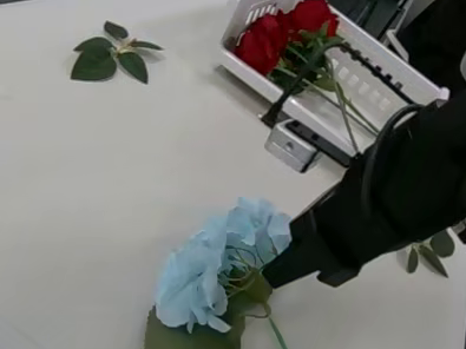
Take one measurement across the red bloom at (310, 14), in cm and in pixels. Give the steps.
Actual size ≈ 7.9 cm
Opposite edges: (291, 12), (337, 19)
Size in the image = √((337 - 291)² + (19 - 12)²) = 47 px
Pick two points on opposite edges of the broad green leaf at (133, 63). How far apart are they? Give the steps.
Actual size ≈ 4.8 cm
Opposite edges: (123, 53), (148, 78)
Size in the image = √((148 - 123)² + (78 - 53)²) = 35 px
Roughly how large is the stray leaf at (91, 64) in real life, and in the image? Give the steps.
Actual size ≈ 5.2 cm
Opposite edges: (74, 64), (116, 64)
Size in the image = 116 - 74 = 42 px
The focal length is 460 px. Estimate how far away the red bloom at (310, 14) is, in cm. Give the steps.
Distance = focal length · actual size / size in the image = 460 · 7.9 / 47 = 77.3 cm
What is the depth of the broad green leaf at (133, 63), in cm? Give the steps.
Distance = focal length · actual size / size in the image = 460 · 4.8 / 35 = 63.1 cm
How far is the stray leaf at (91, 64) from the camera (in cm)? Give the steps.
Distance = focal length · actual size / size in the image = 460 · 5.2 / 42 = 57.0 cm
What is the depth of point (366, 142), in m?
0.791
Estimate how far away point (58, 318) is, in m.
0.361
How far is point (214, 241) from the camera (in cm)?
39.6
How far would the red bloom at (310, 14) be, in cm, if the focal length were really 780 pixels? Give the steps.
Distance = focal length · actual size / size in the image = 780 · 7.9 / 47 = 131.1 cm
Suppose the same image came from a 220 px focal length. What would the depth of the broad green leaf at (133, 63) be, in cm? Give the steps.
Distance = focal length · actual size / size in the image = 220 · 4.8 / 35 = 30.2 cm
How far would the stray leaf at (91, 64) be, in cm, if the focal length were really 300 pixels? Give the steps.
Distance = focal length · actual size / size in the image = 300 · 5.2 / 42 = 37.1 cm
